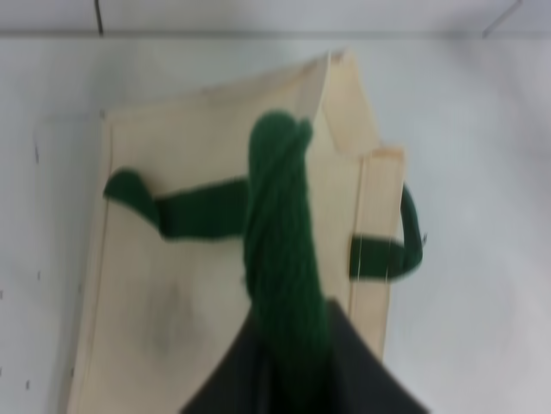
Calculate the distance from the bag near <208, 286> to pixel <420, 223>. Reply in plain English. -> Around 22.5 centimeters.
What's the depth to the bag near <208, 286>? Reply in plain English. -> 45.3 centimeters.
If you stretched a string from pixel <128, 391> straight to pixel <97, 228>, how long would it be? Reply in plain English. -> Roughly 14.2 centimeters in a straight line.
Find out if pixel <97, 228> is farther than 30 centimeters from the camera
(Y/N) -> Y
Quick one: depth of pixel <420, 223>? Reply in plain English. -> Looks like 53.0 centimeters.
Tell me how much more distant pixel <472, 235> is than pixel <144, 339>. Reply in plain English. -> Close to 9.2 centimeters.
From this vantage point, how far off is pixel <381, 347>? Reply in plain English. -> Pixel <381, 347> sits about 49.0 centimeters away.
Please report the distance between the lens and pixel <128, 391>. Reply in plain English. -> It's roughly 43.8 centimeters from the lens.
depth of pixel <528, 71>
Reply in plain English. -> 59.2 centimeters from the camera.
